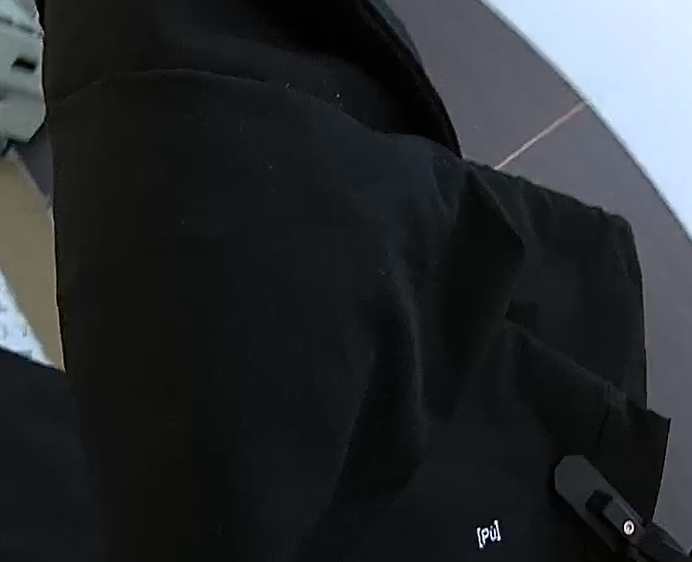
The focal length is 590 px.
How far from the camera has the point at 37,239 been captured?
1303 millimetres

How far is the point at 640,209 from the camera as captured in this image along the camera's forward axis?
1040 millimetres

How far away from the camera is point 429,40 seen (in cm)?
117.2

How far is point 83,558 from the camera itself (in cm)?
26.2

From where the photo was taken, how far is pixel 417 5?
1.184 meters

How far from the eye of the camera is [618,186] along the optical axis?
1053 mm

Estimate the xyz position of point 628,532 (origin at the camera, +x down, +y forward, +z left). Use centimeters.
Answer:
(8.3, 18.8, -11.0)

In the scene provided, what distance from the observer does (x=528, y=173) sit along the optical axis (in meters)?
1.099

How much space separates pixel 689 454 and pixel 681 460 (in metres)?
0.021

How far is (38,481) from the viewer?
0.909ft

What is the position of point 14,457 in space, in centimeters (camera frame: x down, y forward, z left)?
(9.1, 27.7, 18.2)

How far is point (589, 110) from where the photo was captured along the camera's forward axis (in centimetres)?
107.7

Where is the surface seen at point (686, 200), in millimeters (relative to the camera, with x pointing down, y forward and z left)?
(-204, 1020, -671)
